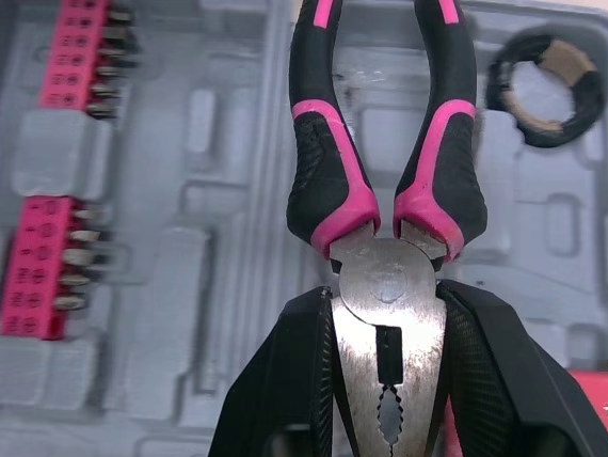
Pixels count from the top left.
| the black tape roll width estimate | 4 cm. |
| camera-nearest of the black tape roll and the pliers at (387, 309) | The pliers. |
